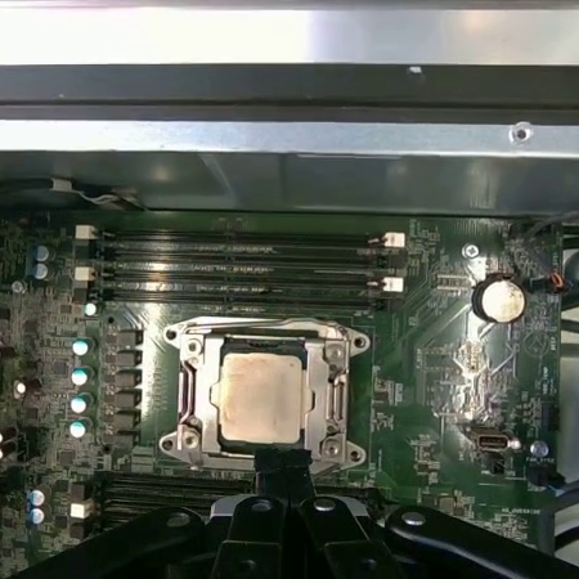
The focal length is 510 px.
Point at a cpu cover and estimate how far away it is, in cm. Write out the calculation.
Position in the image: (319, 387)
Edges: (178, 392), (347, 398)
Size in the image = sqrt((347 - 178)^2 + (398 - 392)^2) = 169 px
Physical size ≈ 8.3 cm
Depth = focal length * physical size / size in the image = 510 * 8.3 / 169 = 25.0 cm
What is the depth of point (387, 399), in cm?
25.1
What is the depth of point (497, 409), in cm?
24.7
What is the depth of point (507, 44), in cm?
26.9
